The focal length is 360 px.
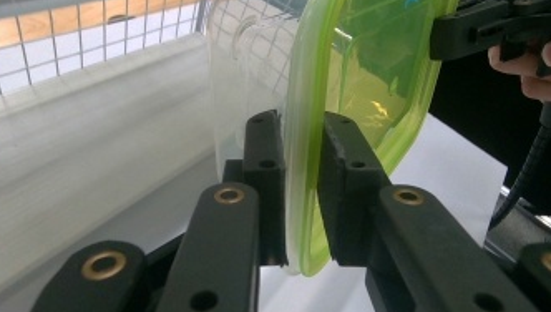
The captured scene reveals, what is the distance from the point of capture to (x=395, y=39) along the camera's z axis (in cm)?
18.6

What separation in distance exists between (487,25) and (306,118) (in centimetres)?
14.3

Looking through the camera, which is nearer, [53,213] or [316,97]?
[316,97]

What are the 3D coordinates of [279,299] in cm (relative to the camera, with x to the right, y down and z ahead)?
(0.3, 11.5, 28.9)

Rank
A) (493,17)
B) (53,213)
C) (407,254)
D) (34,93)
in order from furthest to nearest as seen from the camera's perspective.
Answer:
(34,93)
(53,213)
(493,17)
(407,254)

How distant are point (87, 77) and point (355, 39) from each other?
0.287 meters

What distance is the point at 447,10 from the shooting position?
0.616 ft

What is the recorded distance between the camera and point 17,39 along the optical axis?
34.8 centimetres

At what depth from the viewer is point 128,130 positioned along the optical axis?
1.073ft

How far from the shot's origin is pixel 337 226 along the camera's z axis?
0.089 meters

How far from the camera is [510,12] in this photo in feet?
0.615

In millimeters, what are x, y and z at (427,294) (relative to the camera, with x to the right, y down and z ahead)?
(24, 21, 56)

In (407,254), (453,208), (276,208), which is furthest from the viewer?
(453,208)

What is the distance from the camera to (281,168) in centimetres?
8.4

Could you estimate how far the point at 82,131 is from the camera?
0.310 m

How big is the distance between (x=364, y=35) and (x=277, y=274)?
206mm

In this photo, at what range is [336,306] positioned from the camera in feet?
0.987

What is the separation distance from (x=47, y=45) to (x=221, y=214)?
39.1cm

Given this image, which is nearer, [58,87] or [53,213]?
[53,213]

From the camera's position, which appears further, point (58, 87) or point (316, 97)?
point (58, 87)

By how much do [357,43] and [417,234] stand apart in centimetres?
13.4

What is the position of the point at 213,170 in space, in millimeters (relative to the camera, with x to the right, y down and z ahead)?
(-60, 14, 350)

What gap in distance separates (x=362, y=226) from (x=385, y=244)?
0.038ft
